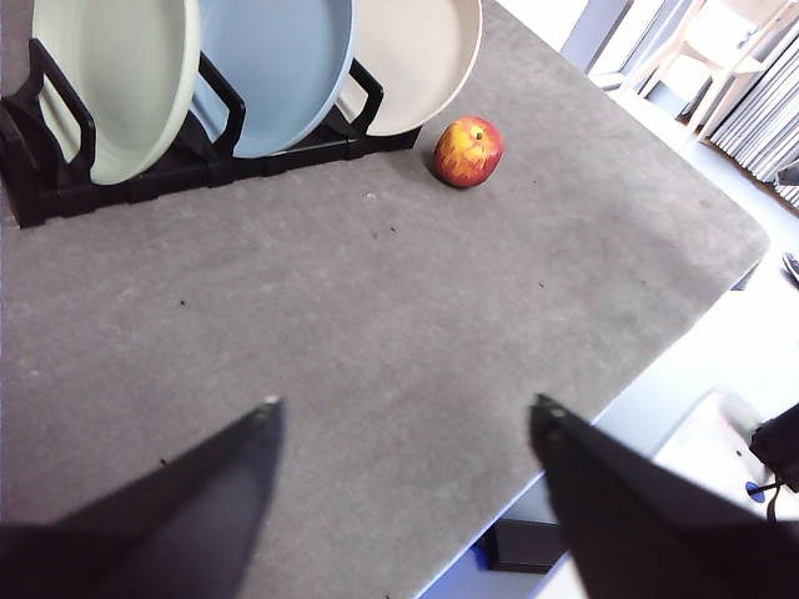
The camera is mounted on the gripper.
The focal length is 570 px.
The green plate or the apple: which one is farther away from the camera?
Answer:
The apple.
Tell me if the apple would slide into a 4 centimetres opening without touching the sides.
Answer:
No.
